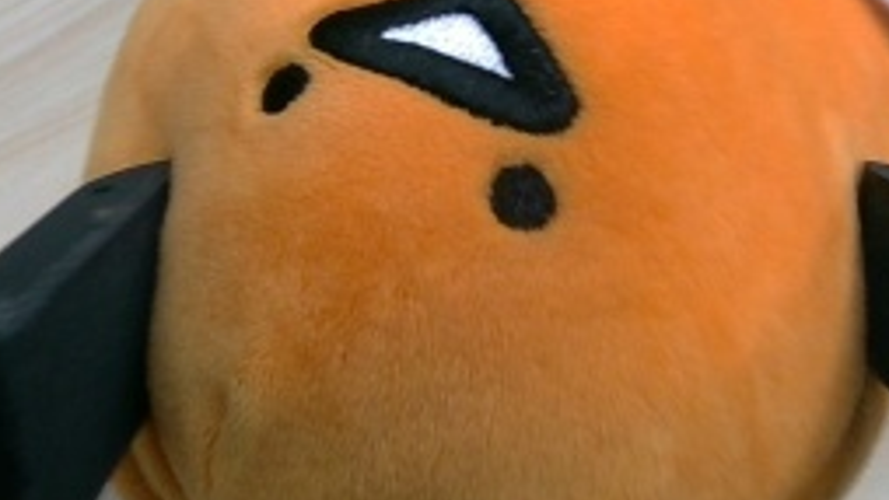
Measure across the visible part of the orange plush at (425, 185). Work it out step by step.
True size ≈ 7.5 cm
Endpoints: (176, 185), (855, 185)
Apparent size = 855 − 176 = 679 px
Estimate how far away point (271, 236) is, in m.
0.073
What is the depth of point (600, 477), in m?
0.064
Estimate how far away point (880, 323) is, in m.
0.082
